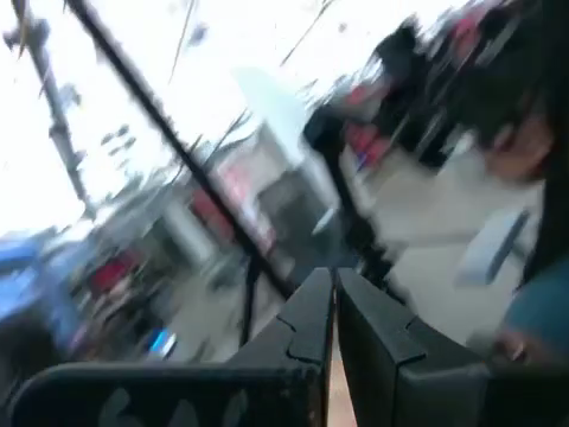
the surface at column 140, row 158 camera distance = 11ft
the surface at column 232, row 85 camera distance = 10ft
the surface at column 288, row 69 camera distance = 10ft
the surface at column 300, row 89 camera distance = 10ft
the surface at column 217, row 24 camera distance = 10ft
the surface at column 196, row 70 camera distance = 10ft
